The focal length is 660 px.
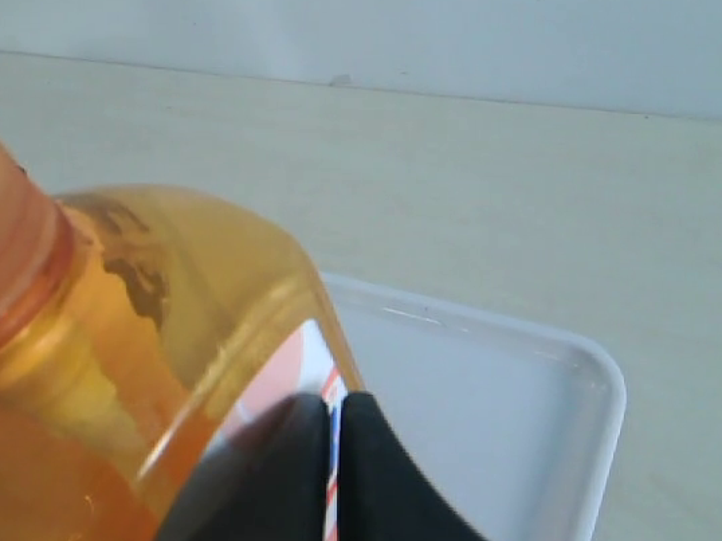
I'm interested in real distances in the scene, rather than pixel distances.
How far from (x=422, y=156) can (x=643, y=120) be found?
136mm

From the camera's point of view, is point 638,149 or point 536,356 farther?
point 638,149

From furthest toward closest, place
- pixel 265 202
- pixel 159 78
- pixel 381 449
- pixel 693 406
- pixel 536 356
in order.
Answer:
1. pixel 159 78
2. pixel 265 202
3. pixel 536 356
4. pixel 693 406
5. pixel 381 449

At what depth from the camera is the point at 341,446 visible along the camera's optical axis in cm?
9.6

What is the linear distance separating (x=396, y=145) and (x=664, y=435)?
9.89 inches

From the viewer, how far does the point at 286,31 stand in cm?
49.9

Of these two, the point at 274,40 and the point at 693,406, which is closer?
the point at 693,406

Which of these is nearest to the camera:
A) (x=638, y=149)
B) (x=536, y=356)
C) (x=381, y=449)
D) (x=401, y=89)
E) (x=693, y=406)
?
(x=381, y=449)

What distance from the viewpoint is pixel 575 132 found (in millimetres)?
421

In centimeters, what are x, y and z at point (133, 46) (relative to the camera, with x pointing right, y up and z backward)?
(-20.8, 20.5, -59.8)

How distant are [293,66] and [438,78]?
0.12 meters

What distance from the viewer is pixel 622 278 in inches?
13.42

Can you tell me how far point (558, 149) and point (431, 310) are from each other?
0.14 m

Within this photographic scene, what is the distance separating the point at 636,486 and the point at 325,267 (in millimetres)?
198

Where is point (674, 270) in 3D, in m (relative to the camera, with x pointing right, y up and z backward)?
(0.156, 0.000, -0.337)

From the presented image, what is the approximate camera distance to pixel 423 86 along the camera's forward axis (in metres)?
0.48

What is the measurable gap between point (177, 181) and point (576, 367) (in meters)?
0.31

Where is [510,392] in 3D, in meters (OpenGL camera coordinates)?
(0.069, -0.057, -0.311)

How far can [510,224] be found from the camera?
1.252 ft

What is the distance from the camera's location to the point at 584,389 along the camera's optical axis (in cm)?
30.2

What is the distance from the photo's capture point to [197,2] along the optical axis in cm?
51.6

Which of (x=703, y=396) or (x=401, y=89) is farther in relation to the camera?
(x=401, y=89)

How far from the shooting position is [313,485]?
0.280ft
